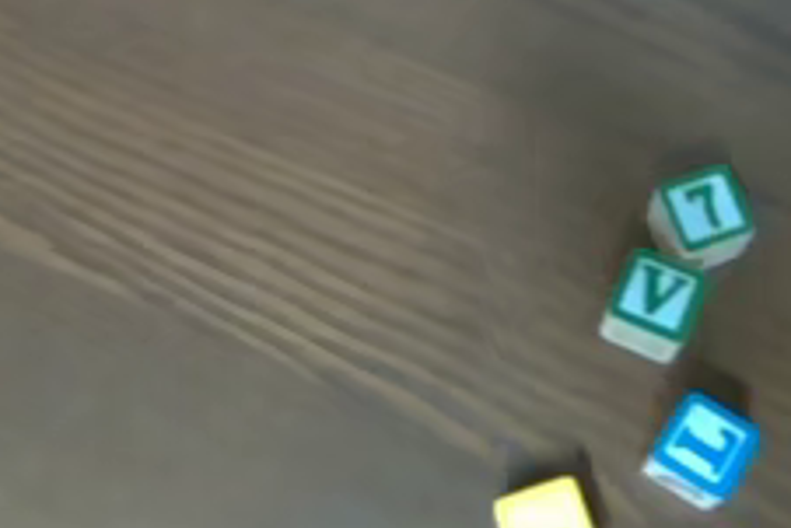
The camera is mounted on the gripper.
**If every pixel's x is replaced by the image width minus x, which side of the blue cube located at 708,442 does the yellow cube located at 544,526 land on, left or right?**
right

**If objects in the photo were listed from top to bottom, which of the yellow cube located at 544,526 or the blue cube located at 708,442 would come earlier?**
the blue cube

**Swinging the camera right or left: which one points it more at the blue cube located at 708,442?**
right

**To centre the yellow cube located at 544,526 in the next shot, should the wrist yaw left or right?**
right

